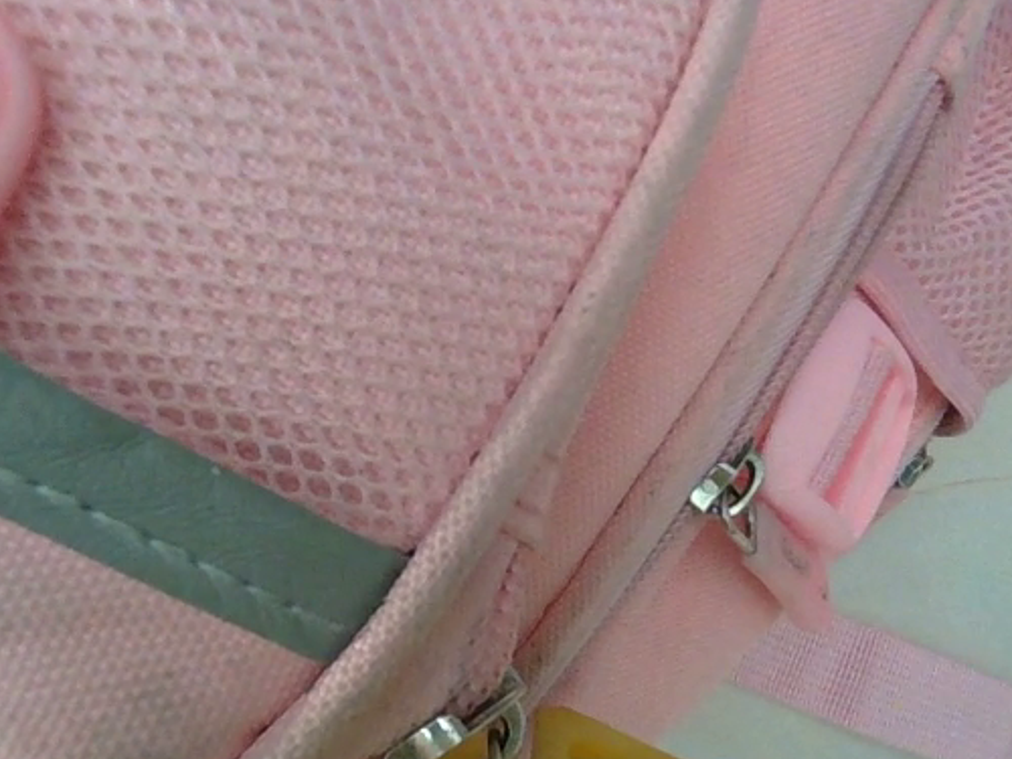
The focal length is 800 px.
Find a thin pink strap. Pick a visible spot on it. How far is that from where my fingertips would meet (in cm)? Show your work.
Where the fingertips would meet: pixel (521, 754), depth ≈ 9.4 cm
Thin pink strap: pixel (859, 677), depth ≈ 19.8 cm
Forward = object depth - fingertip depth = 19.8 - 9.4 = 10.4 cm
Right of the fingertips ≈ 8.7 cm
Down from the fingertips ≈ 1.9 cm
Distance = sqrt(forward^2 + right^2 + down^2) = sqrt(10.4^2 + 8.7^2 + 1.9^2) = 13.7 cm
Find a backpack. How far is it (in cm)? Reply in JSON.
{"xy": [381, 369], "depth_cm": 5.7}
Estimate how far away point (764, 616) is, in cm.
12.9
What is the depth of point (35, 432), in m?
0.050
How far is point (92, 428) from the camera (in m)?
0.051
